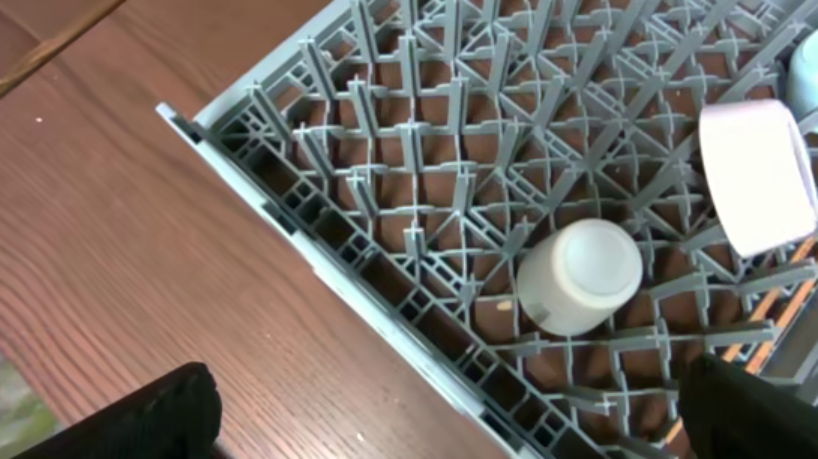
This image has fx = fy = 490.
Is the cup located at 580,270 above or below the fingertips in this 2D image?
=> above
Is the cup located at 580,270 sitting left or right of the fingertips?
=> right
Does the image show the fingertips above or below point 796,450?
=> above
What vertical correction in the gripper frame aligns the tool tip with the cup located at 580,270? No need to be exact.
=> down by 4 in
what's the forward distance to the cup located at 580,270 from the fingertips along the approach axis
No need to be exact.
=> roughly 7 in
